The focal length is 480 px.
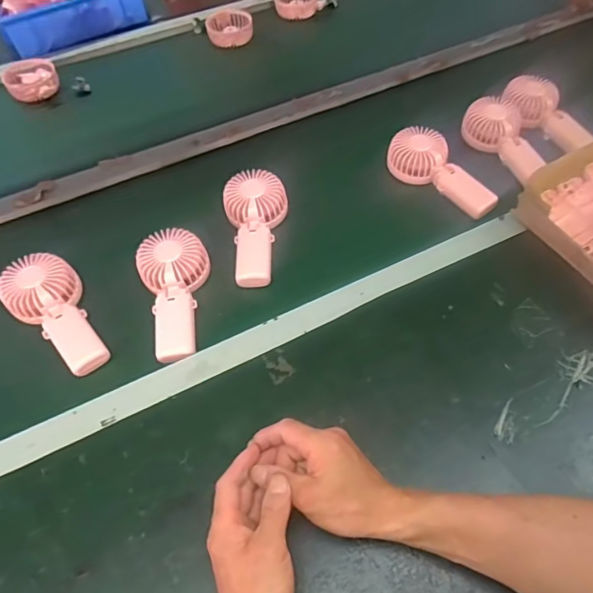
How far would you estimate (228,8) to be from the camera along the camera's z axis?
104.4 cm

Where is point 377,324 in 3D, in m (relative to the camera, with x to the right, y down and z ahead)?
(0.096, 0.034, 0.558)

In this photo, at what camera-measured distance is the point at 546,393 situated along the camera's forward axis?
0.49 metres

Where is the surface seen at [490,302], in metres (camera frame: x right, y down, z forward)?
(0.234, 0.008, 0.566)

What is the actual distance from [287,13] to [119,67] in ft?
1.21

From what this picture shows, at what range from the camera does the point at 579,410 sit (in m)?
0.48

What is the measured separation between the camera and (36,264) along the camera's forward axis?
62.6cm

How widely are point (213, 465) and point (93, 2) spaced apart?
97.5 cm

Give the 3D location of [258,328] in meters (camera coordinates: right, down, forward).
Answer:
(-0.044, 0.039, 0.580)

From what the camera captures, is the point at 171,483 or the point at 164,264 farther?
the point at 164,264

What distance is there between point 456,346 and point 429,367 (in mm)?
42

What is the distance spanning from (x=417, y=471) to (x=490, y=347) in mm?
174

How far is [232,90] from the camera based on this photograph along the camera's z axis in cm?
100.6

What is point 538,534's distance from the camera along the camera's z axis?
0.35m

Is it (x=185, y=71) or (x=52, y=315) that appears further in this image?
(x=185, y=71)

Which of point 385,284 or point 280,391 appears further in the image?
point 385,284

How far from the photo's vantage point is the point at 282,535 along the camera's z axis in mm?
363

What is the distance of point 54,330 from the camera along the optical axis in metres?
0.59

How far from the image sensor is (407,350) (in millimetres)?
535

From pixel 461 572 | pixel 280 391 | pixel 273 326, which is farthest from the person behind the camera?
pixel 273 326

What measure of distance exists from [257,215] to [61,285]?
262mm

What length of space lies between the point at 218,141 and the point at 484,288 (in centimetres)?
48.3

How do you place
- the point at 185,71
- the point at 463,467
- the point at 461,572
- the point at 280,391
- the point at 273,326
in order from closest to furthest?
the point at 461,572, the point at 463,467, the point at 280,391, the point at 273,326, the point at 185,71
